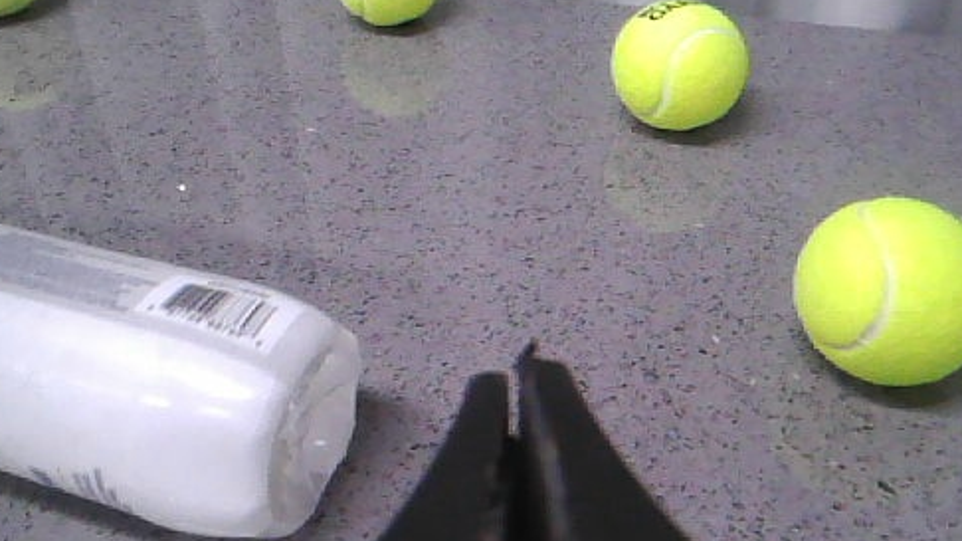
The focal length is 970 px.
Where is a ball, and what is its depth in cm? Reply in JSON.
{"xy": [897, 296], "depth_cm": 32.1}
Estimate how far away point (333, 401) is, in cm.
28.9
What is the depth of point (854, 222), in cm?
34.0
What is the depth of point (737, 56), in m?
0.48
